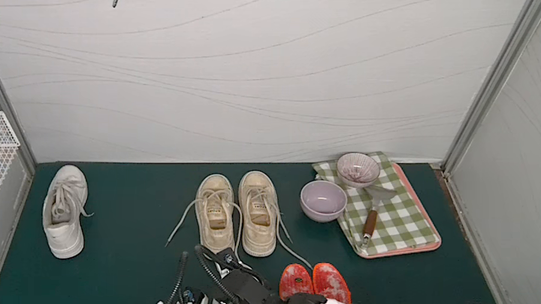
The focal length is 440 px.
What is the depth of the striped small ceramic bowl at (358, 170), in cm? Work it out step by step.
Actual size ≈ 11.7 cm
Edge pixels: (336, 170), (380, 170)
Apparent size = 380 - 336 = 44 px
Depth = focal length × actual size / apparent size = 440 × 11.7 / 44 = 117.0 cm
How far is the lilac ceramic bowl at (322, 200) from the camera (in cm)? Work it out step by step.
Actual size ≈ 12.5 cm
Edge pixels: (297, 200), (347, 200)
Apparent size = 347 - 297 = 50 px
Depth = focal length × actual size / apparent size = 440 × 12.5 / 50 = 110.0 cm
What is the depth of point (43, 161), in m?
1.239
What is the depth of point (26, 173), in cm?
124.4
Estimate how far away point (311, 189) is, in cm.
110.2
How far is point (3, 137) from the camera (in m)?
0.774
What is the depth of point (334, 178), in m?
1.188
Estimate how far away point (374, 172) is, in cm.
116.4
